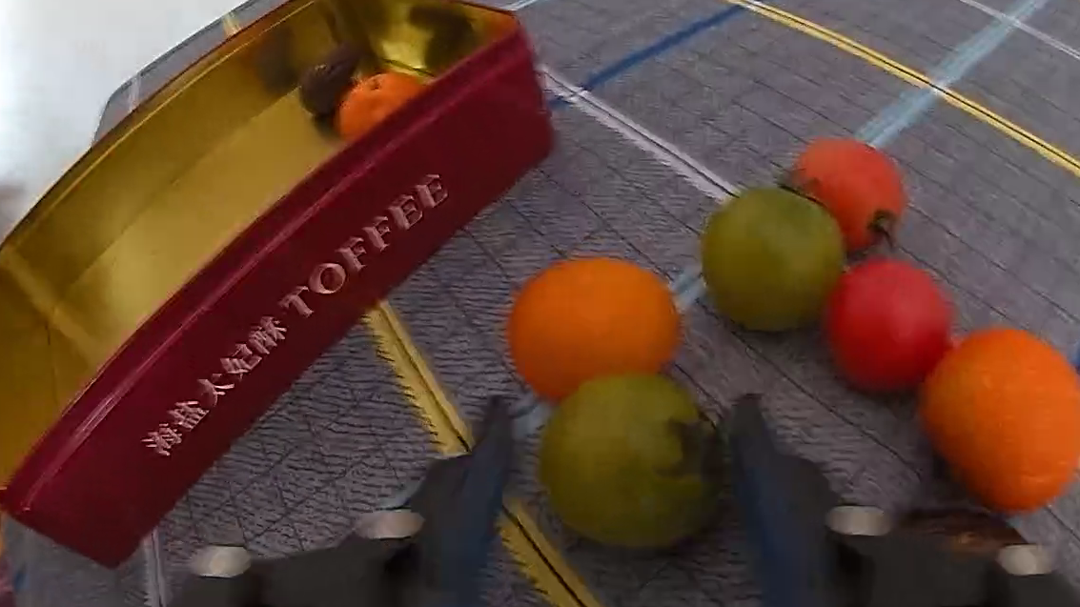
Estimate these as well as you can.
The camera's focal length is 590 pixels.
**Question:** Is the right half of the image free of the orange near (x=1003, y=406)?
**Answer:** no

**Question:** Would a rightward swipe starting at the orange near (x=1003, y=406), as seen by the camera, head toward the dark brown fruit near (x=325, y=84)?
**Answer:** no

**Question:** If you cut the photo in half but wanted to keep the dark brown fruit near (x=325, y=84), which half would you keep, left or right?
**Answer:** left

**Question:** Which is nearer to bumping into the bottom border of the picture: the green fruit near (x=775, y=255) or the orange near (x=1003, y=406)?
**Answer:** the orange

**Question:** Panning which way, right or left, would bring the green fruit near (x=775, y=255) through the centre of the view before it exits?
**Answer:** right

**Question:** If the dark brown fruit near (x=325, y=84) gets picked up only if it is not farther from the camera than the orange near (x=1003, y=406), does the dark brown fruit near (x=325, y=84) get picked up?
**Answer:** no

